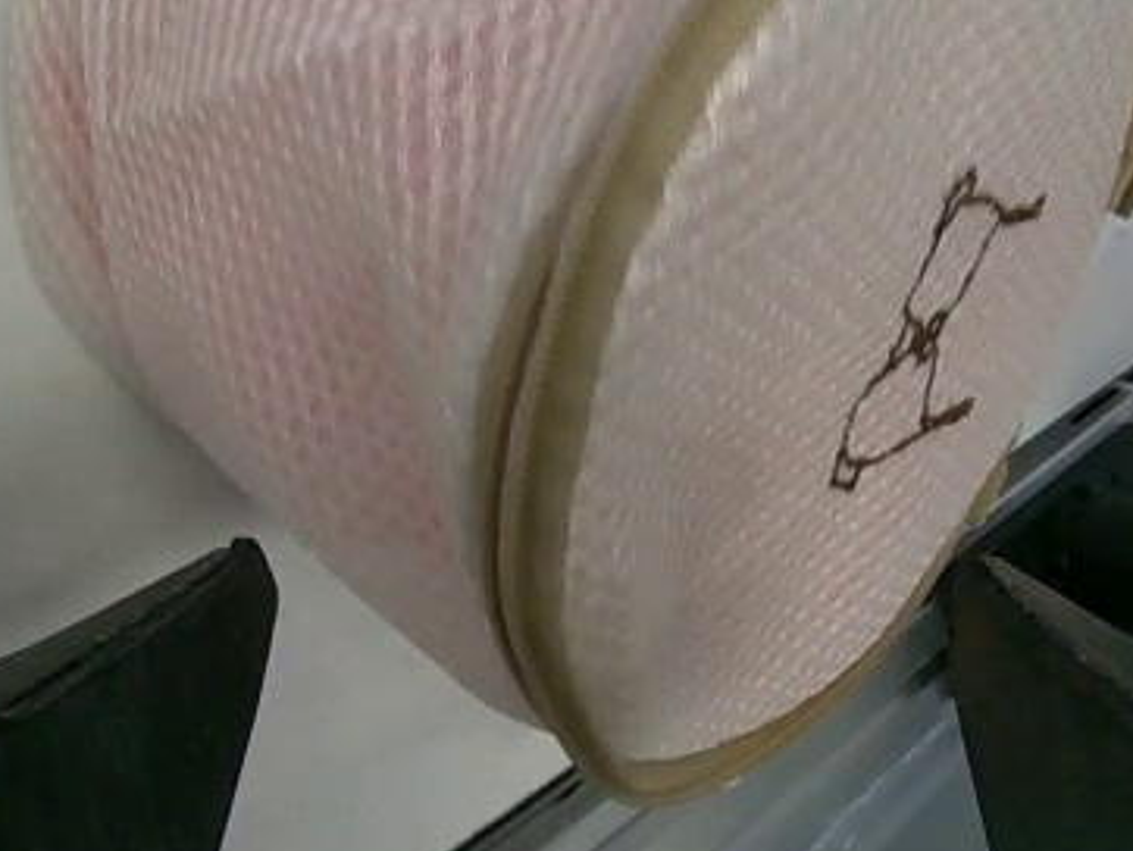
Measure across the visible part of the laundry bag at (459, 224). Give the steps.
Physical span ≈ 19.8 cm
Endpoints: (18, 193), (1083, 270)
Span in the image = sqrt((1083 - 18)^2 + (270 - 193)^2) = 1068 px
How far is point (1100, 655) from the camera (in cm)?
10.7
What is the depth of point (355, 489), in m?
0.167
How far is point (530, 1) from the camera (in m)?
0.142
